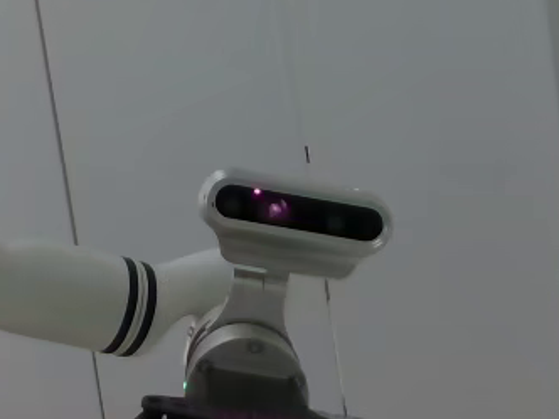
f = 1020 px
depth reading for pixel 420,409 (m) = 1.51
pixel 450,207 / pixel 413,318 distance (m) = 0.17
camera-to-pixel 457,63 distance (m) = 1.44
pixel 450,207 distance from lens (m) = 1.47
